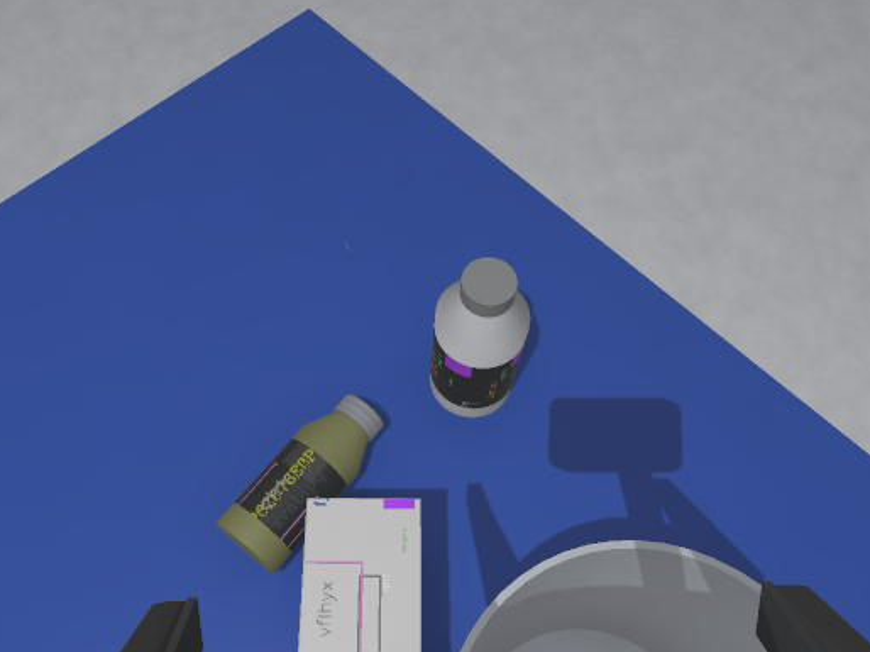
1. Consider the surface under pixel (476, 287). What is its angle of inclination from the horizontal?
~1°
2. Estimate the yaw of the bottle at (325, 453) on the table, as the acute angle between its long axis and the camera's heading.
~33°
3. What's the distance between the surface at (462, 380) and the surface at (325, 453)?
~9.2 cm
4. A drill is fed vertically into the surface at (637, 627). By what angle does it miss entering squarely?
~81°
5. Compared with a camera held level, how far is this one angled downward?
~61°
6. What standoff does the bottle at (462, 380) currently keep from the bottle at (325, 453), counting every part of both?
~4.4 cm
